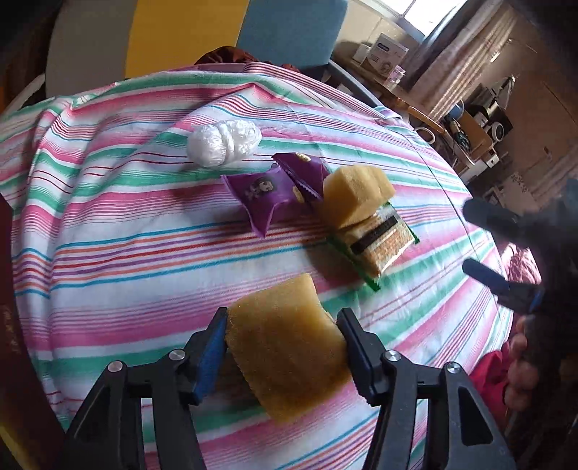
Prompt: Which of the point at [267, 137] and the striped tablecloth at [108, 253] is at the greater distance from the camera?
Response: The point at [267, 137] sits farther back.

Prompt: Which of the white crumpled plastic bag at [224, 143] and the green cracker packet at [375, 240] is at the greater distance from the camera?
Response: The green cracker packet sits farther back.

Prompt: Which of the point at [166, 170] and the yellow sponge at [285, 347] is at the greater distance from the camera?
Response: The point at [166, 170] sits farther back.

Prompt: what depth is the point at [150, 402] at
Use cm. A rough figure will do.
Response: Roughly 9 centimetres from the viewpoint.

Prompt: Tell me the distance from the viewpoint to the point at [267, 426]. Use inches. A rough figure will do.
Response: About 4 inches from the camera.

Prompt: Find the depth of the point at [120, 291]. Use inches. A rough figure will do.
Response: Roughly 4 inches from the viewpoint.

